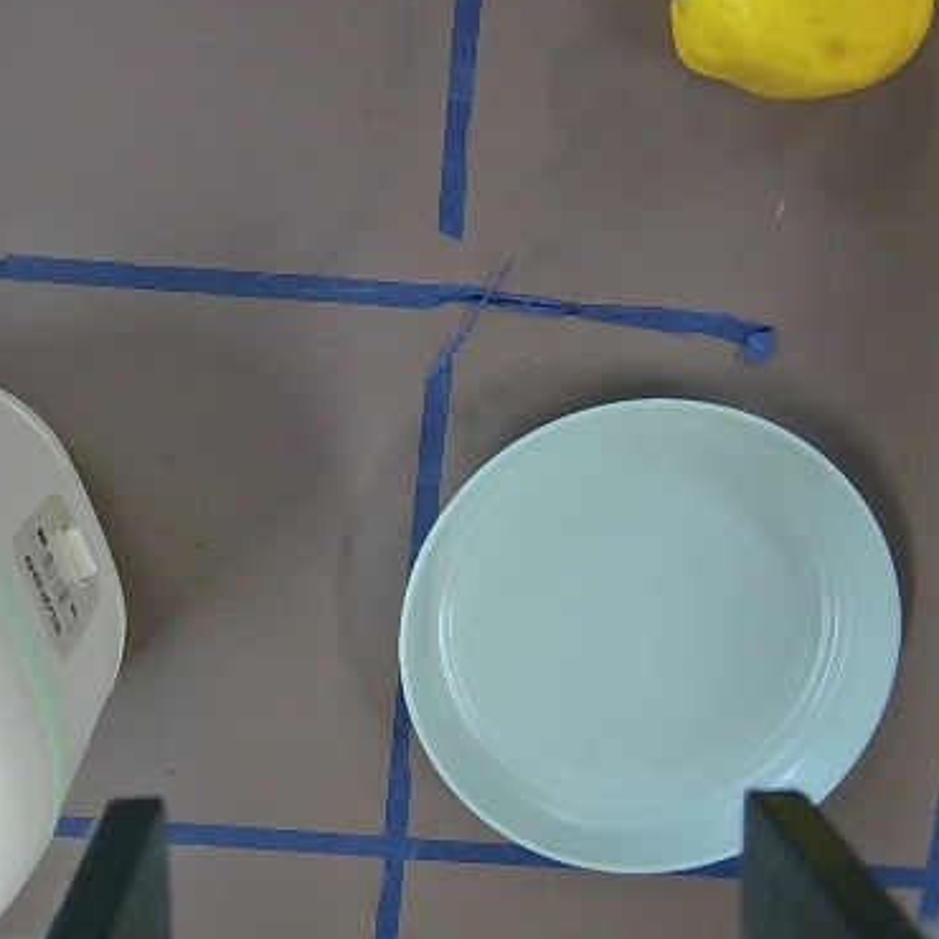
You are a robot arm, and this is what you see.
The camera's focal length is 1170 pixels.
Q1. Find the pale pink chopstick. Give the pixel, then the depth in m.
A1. No pale pink chopstick in view

Q2. At which pixel can you see a small latch, and how far away, in m?
A2. [69, 562], 0.394 m

